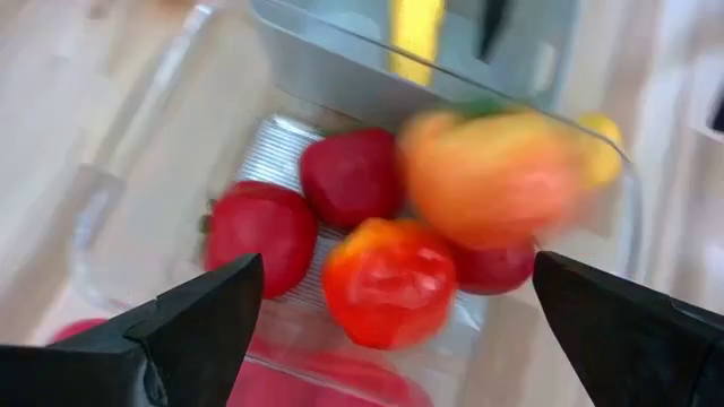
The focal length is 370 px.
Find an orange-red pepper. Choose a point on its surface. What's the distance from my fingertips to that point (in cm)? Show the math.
Where the fingertips would meet: pixel (399, 271), depth ≈ 11.0 cm
Orange-red pepper: pixel (388, 273), depth ≈ 18.2 cm
Forward = object depth − fingertip depth = 18.2 − 11.0 = 7.2 cm
Right of the fingertips ≈ 0.1 cm
Down from the fingertips ≈ 1.4 cm
Total distance = √(forward² + right² + down²) = √(7.2² + 0.1² + 1.4²) = 7.3 cm
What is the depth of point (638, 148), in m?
0.322
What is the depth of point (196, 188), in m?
0.250
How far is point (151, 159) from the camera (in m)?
0.248
